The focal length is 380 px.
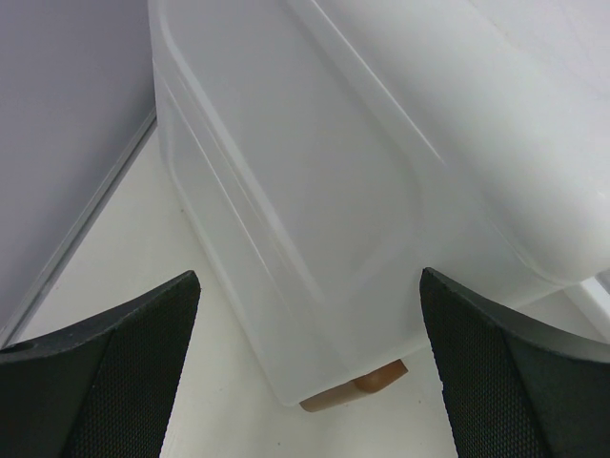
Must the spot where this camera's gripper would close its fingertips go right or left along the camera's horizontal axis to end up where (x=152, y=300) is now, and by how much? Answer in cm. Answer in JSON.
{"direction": "left", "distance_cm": 4.7}

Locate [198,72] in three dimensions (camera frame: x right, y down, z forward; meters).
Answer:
(-0.089, -0.125, 0.296)

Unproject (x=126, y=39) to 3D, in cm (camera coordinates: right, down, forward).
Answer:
(-26.1, -27.0, 52.4)

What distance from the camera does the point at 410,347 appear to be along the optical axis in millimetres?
188

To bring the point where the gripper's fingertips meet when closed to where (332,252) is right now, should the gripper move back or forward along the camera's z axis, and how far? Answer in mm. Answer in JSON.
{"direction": "forward", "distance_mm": 65}

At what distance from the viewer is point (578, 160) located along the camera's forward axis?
10.3cm

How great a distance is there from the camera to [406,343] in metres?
0.18

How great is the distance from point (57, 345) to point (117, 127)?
59.9 centimetres

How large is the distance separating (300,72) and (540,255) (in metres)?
0.13

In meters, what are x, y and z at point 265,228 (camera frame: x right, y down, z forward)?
(-0.034, -0.001, 0.286)

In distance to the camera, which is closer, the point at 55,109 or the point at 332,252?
the point at 332,252

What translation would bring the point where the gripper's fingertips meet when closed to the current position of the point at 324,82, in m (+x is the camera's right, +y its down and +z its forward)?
(0.008, -0.084, 0.017)

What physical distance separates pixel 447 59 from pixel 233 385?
18.76 inches

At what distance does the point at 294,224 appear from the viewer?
0.24m

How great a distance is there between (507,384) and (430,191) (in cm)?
7.6

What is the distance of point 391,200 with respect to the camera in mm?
156

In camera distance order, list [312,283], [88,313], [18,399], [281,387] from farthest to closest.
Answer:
[88,313] > [281,387] > [312,283] > [18,399]

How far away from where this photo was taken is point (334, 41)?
150 millimetres

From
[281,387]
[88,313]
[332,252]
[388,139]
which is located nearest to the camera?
[388,139]

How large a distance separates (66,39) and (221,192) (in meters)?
0.28

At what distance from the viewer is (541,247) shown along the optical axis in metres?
0.11

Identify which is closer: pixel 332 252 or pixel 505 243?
pixel 505 243

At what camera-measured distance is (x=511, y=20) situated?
0.13 m

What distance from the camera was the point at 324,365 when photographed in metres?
0.29

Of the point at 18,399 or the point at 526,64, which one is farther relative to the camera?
the point at 526,64

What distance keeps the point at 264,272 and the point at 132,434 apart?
22.5 cm

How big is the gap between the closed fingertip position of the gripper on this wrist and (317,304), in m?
0.11
